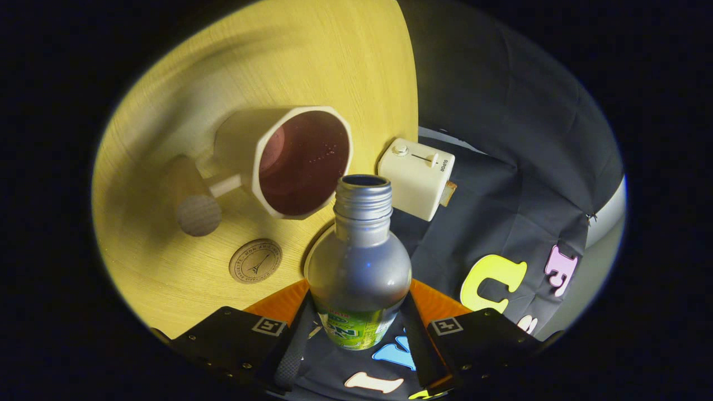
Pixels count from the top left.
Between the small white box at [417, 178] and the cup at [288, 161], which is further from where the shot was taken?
The farther one is the small white box.

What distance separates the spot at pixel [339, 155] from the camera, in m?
Its depth is about 0.153 m.

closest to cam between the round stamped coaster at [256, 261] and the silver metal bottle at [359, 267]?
The silver metal bottle.

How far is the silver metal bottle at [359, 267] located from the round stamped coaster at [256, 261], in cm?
About 22.1 cm apart.

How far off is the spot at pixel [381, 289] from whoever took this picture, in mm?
85 mm.

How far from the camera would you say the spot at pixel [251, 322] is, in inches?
It's 2.4 in away.

